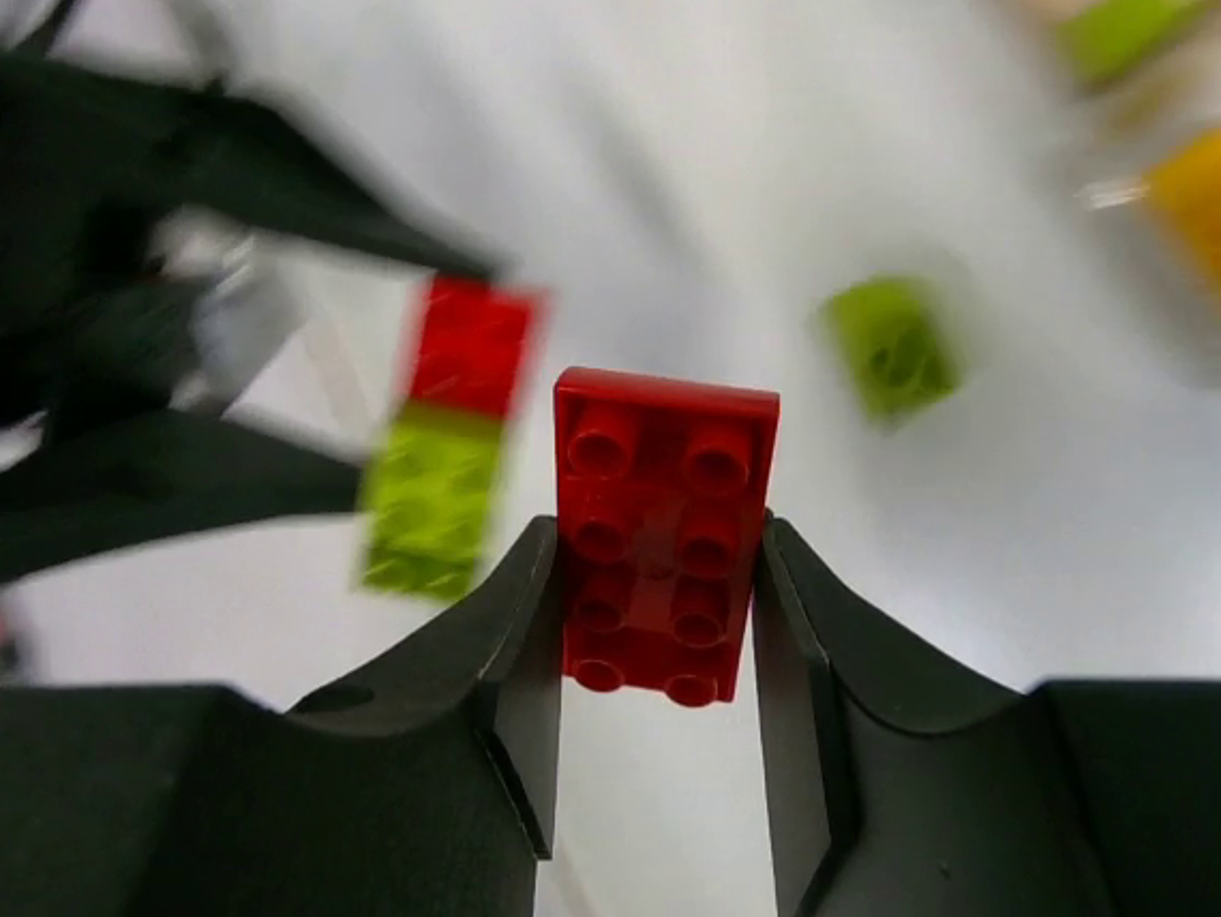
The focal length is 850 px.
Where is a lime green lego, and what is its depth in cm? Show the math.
Location: (883, 322)
Opposite edges: (866, 283), (919, 407)
Apparent span = sqrt((919 - 866)^2 + (407 - 283)^2) = 135 px
Physical span ≈ 5.0 cm
Depth = focal length * physical span / apparent span = 850 * 5.0 / 135 = 31.5 cm
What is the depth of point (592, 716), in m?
0.41
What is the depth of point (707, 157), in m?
0.35
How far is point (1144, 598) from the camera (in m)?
0.27
